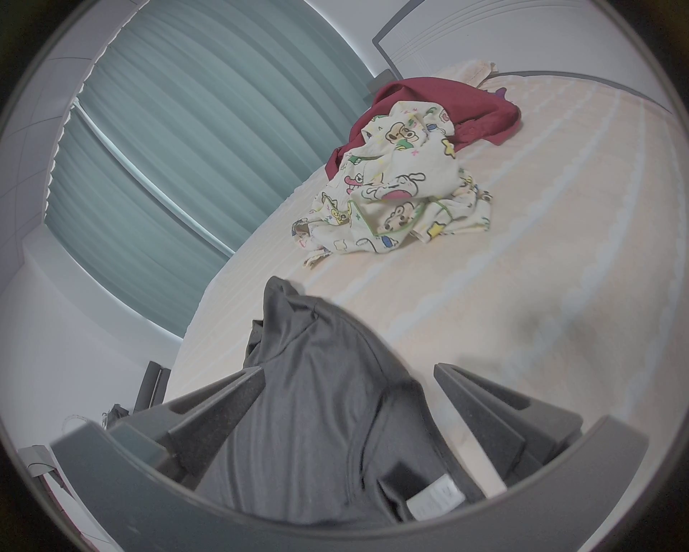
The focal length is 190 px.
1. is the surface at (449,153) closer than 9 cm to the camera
Nope.
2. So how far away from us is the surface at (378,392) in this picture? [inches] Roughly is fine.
5
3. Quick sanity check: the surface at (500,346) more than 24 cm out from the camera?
Nope.
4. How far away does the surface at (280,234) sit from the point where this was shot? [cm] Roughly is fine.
61
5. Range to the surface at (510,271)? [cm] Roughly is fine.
12
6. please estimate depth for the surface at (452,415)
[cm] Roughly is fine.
9
